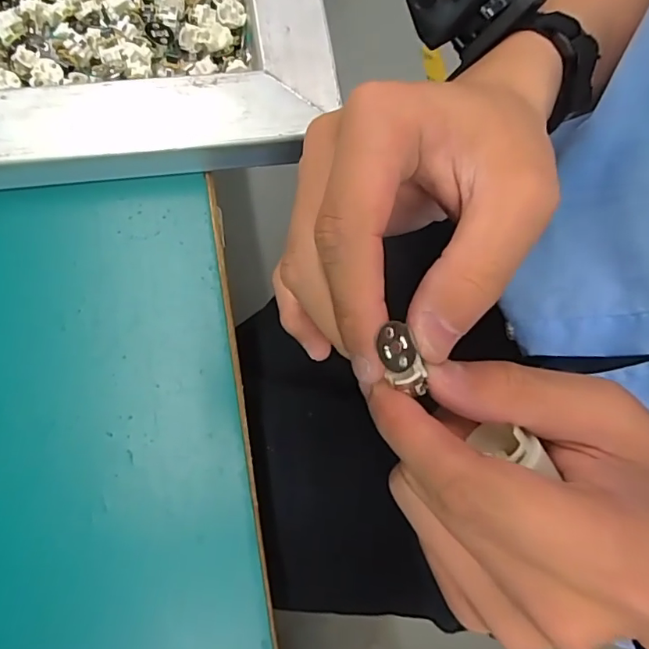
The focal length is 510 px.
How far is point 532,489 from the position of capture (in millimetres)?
142

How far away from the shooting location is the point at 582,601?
14.4 centimetres

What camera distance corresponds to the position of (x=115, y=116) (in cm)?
20.8

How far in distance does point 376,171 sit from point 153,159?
0.119 meters

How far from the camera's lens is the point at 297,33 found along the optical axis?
0.232 m

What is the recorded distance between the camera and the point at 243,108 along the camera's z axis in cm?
21.9

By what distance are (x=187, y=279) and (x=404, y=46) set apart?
217.6cm

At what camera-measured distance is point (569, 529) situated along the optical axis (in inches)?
5.39

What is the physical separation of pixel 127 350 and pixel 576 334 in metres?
0.244

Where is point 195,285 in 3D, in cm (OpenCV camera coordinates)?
(-6.1, -1.9, 22.7)

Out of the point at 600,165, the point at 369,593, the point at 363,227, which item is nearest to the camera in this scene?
the point at 363,227

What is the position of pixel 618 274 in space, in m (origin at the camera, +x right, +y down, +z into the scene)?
(0.155, -0.029, 0.295)

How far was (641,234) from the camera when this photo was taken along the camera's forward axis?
0.933 ft

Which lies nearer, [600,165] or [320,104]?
[320,104]

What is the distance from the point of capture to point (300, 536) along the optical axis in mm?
312

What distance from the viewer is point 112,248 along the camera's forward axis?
222mm

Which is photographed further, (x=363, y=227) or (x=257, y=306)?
(x=257, y=306)

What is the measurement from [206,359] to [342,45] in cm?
210.7

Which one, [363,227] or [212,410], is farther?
[212,410]

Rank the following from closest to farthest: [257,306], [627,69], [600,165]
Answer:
[627,69] → [600,165] → [257,306]

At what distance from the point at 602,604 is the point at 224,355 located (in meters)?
0.151

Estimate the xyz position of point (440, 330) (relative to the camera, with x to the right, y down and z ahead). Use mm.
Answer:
(33, 1, 158)

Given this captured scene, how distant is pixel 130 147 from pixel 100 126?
0.017 meters
